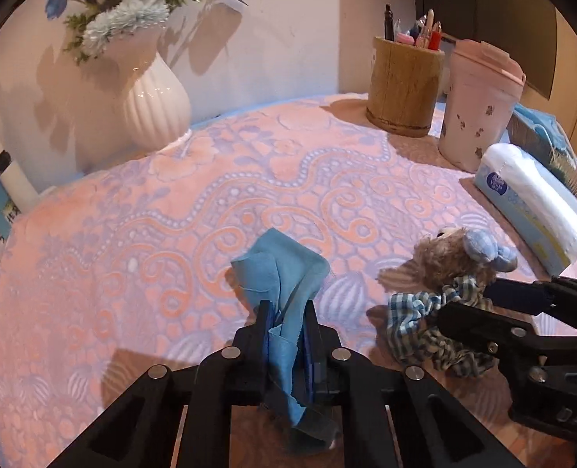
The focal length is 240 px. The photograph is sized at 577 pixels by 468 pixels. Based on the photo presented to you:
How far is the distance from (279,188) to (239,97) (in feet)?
0.824

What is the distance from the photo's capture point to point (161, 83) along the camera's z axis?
0.209 metres

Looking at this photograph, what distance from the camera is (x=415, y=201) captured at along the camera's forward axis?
0.180 m

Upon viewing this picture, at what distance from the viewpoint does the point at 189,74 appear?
0.285 metres

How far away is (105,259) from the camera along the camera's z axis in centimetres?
15.9

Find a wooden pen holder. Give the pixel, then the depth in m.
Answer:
(402, 90), 0.215 m

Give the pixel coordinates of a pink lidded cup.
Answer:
[478,102]

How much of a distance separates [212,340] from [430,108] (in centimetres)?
32.4

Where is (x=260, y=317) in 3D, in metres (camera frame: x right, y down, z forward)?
(-0.012, 0.037, 0.101)

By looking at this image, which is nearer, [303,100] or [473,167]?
[473,167]

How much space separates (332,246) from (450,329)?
9.1 centimetres

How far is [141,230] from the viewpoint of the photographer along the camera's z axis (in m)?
0.177

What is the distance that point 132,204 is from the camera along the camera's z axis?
201 millimetres

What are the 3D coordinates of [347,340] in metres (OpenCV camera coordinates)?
(0.031, 0.056, 0.116)

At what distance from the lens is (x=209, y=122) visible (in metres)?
0.321

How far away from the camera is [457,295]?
9.8 cm

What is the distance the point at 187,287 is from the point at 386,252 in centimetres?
13.3

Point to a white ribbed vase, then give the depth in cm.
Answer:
(156,106), 21.6 cm

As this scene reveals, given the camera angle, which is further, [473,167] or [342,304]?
[473,167]

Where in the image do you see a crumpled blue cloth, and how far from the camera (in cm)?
(283,273), 13.2 cm

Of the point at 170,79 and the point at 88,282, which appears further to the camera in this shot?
the point at 170,79
